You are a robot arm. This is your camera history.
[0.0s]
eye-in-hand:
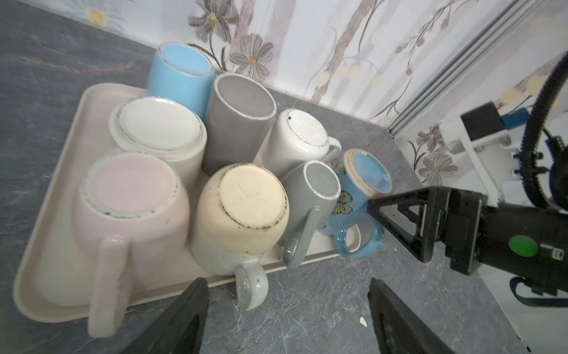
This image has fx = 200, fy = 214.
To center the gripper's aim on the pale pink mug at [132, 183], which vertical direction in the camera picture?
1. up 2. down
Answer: 1. up
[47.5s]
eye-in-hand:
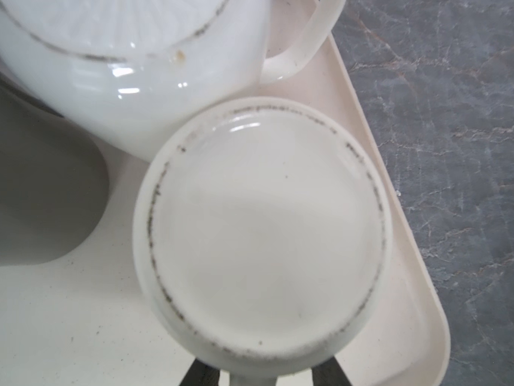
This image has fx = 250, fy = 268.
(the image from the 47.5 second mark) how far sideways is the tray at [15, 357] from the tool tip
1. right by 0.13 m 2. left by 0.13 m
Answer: 2. left by 0.13 m
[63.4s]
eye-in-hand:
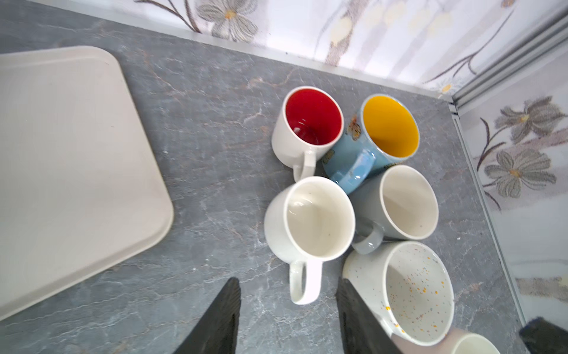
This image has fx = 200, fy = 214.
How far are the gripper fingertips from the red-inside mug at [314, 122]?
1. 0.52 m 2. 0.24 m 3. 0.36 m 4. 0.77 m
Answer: 2. 0.24 m
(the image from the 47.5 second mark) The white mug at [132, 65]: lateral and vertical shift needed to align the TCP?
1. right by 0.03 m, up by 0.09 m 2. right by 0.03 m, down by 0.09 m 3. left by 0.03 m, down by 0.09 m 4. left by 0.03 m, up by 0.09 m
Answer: 4. left by 0.03 m, up by 0.09 m
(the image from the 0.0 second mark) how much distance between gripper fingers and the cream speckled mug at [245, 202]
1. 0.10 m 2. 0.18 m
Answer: 1. 0.10 m
